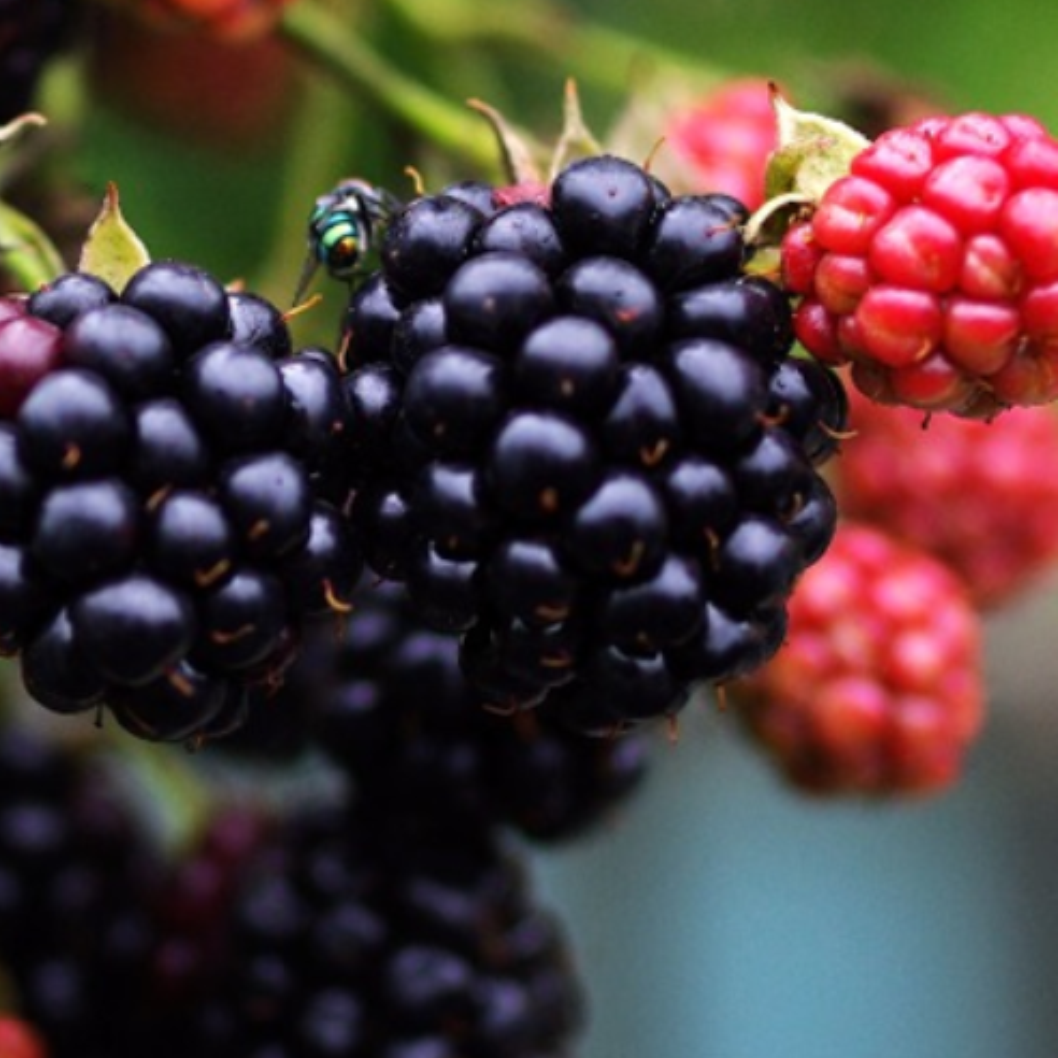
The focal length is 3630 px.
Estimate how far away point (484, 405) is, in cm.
15.2
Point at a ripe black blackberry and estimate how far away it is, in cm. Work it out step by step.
Location: (585, 441)
Endpoints: (512, 196), (672, 708)
Size in pixels = sqrt((672 - 512)^2 + (708 - 196)^2) = 536 px
True size ≈ 2.3 cm
Depth = focal length * true size / size in pixels = 3630 * 2.3 / 536 = 15.6 cm
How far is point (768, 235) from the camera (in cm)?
16.1
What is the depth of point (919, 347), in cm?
15.4
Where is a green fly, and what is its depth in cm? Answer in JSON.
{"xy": [345, 231], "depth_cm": 16.3}
